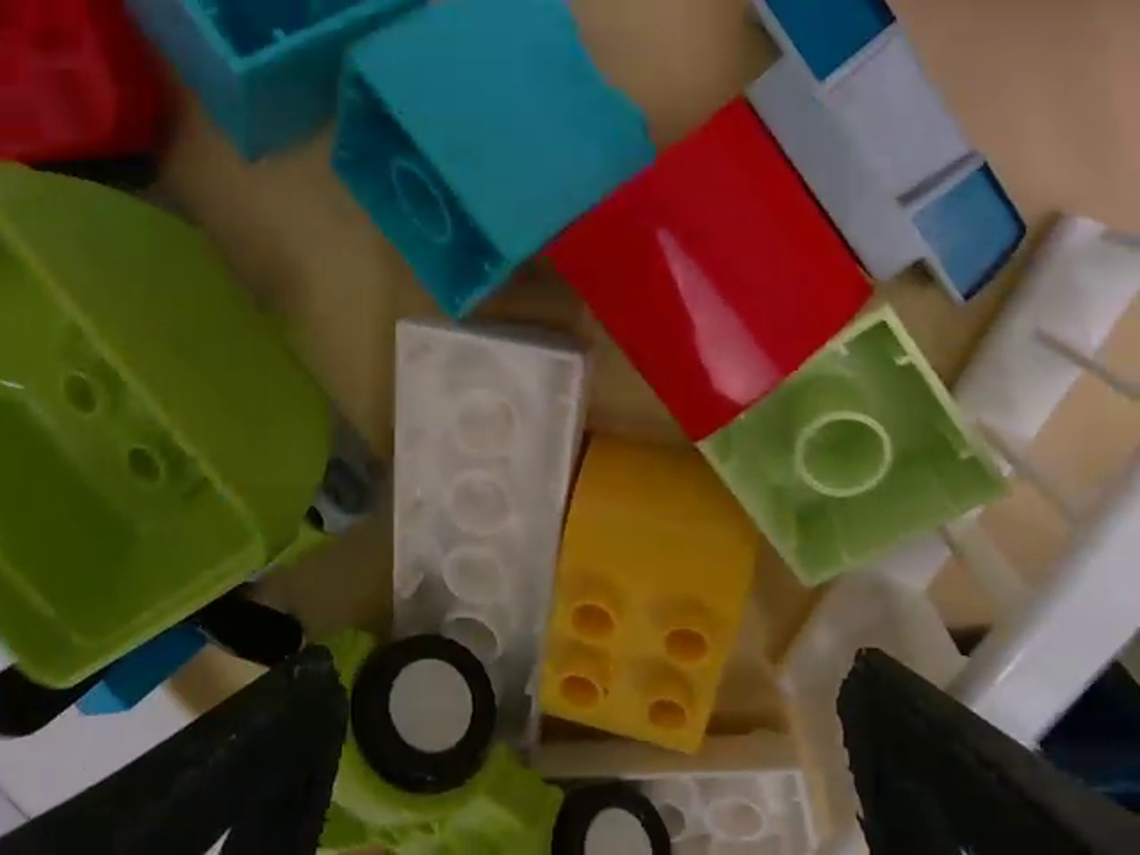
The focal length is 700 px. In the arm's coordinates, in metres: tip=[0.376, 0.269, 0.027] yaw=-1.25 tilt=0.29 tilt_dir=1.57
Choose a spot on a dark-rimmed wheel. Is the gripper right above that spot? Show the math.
Dark-rimmed wheel: at (421, 713)
Going straight down, the gripper lands at: (631, 583)
Gap right in the picture ≈ -0.036 m
Gap up in the picture ≈ -0.027 m
Picture right, in the arm's axes = (cos(yaw), sin(yaw)) = (cos(-1.25), sin(-1.25)) = (0.315, -0.949)
Picture up, in the arm's axes = (-sin(yaw), cos(yaw)) = (0.949, 0.315)
Move = gap right × picture right + gap up × picture up = -0.036 × (0.315, -0.949) + (-0.027) × (0.949, 0.315) = (-0.037, 0.026) m
New position = tip + move = (0.376, 0.269) + (-0.037, 0.026) = (0.339, 0.295) m
Distance to move = √((-0.037)² + 0.026²) = 0.045 m
Lined up (within 0.02 m)? 0.045 ≥ 0.02, so no
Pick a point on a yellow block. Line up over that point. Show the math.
Yellow block: at (652, 588)
Going straight down, the gripper lands at: (631, 583)
Gap right in the picture ≈ 0.004 m
Gap up in the picture ≈ 0.000 m
Picture right, in the arm's axes = (cos(yaw), sin(yaw)) = (cos(-1.25), sin(-1.25)) = (0.315, -0.949)
Picture up, in the arm's axes = (-sin(yaw), cos(yaw)) = (0.949, 0.315)
Move = gap right × picture right + gap up × picture up = 0.004 × (0.315, -0.949) + 0.000 × (0.949, 0.315) = (0.001, -0.004) m
New position = tip + move = (0.376, 0.269) + (0.001, -0.004) = (0.377, 0.265) m
Distance to move = √(0.001² + (-0.004)²) = 0.004 m
Lined up before moving (within 0.02 m)? 0.004 < 0.02, so yes
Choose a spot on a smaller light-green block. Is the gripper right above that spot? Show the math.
Smaller light-green block: at (855, 444)
Going straight down, the gripper lands at: (631, 583)
Gap right in the picture ≈ 0.033 m
Gap up in the picture ≈ 0.028 m
Picture right, in the arm's axes = (cos(yaw), sin(yaw)) = (cos(-1.25), sin(-1.25)) = (0.315, -0.949)
Picture up, in the arm's axes = (-sin(yaw), cos(yaw)) = (0.949, 0.315)
Move = gap right × picture right + gap up × picture up = 0.033 × (0.315, -0.949) + 0.028 × (0.949, 0.315) = (0.037, -0.022) m
New position = tip + move = (0.376, 0.269) + (0.037, -0.022) = (0.413, 0.247) m
Distance to move = √(0.037² + (-0.022)²) = 0.043 m
Lined up (within 0.02 m)? 0.043 ≥ 0.02, so no
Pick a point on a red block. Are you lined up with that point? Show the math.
Red block: at (713, 266)
Going straight down, the gripper lands at: (631, 583)
Gap right in the picture ≈ 0.012 m
Gap up in the picture ≈ 0.054 m
Picture right, in the arm's axes = (cos(yaw), sin(yaw)) = (cos(-1.25), sin(-1.25)) = (0.315, -0.949)
Picture up, in the arm's axes = (-sin(yaw), cos(yaw)) = (0.949, 0.315)
Move = gap right × picture right + gap up × picture up = 0.012 × (0.315, -0.949) + 0.054 × (0.949, 0.315) = (0.055, 0.006) m
New position = tip + move = (0.376, 0.269) + (0.055, 0.006) = (0.431, 0.275) m
Distance to move = √(0.055² + 0.006²) = 0.055 m
Lined up (within 0.02 m)? 0.055 ≥ 0.02, so no
